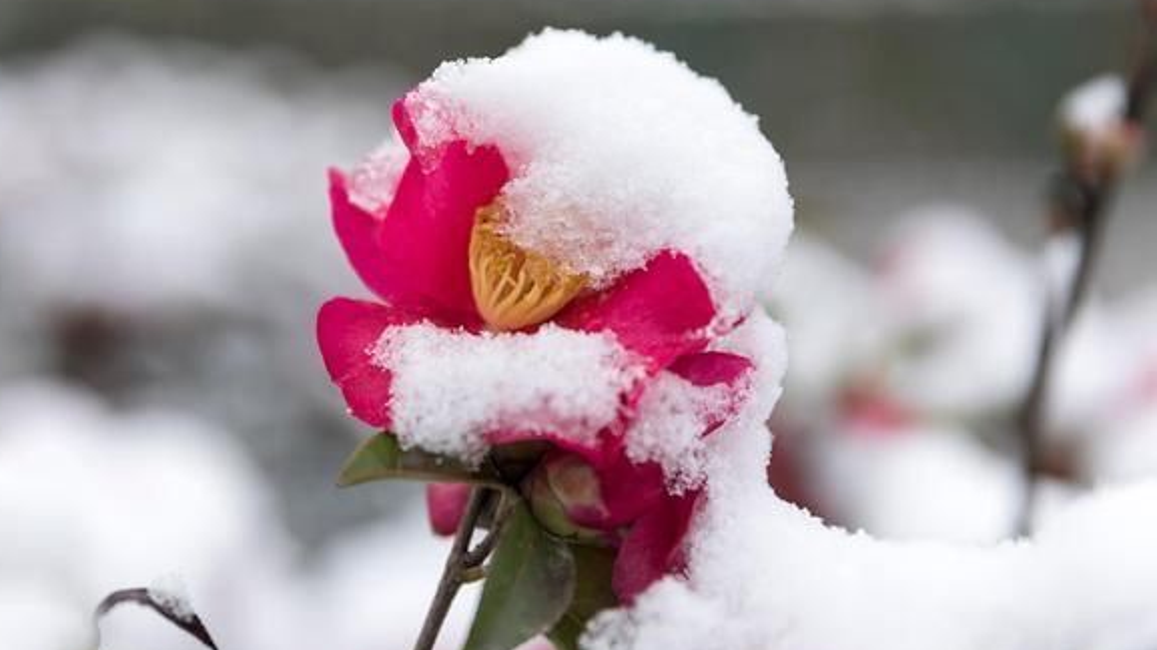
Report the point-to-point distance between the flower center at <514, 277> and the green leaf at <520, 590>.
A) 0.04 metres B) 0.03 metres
A)
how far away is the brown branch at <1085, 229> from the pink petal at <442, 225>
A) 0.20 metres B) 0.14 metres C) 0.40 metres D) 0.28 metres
A)
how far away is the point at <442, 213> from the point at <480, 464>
0.04 metres.
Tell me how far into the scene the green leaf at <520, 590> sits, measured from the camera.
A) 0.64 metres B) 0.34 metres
B)
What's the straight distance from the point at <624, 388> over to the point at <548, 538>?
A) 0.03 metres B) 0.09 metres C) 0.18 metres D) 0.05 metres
A)
